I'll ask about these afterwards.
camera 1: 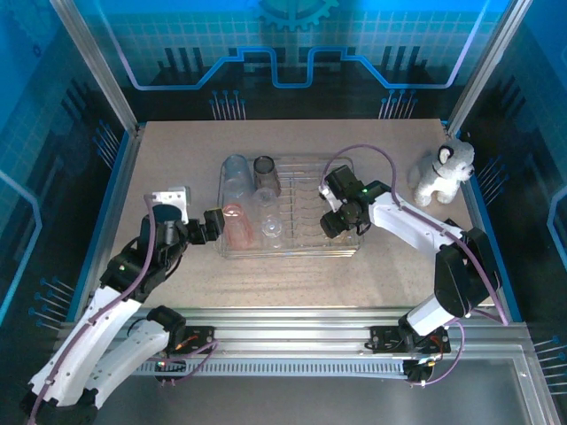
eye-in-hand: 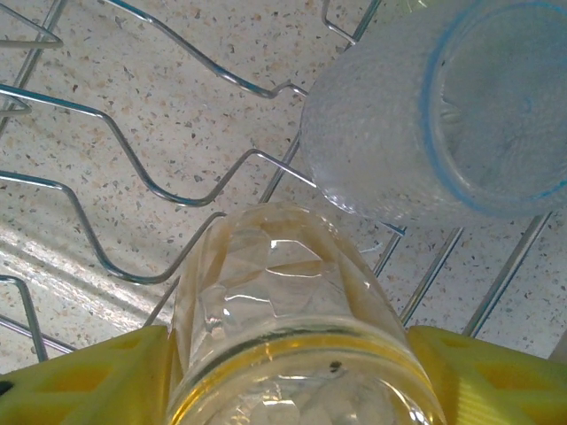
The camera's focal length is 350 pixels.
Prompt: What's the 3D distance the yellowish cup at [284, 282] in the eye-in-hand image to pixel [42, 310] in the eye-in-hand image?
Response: 16.2 cm

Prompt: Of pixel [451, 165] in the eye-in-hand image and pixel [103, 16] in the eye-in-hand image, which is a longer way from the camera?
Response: pixel [103, 16] in the eye-in-hand image

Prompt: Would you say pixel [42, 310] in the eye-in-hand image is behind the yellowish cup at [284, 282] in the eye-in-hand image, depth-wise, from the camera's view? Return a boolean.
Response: true

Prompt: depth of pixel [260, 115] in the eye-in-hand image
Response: 17.2 cm

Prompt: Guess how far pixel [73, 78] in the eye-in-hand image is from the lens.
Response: 16.3 cm

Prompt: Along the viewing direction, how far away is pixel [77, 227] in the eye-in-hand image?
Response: 17.2 cm

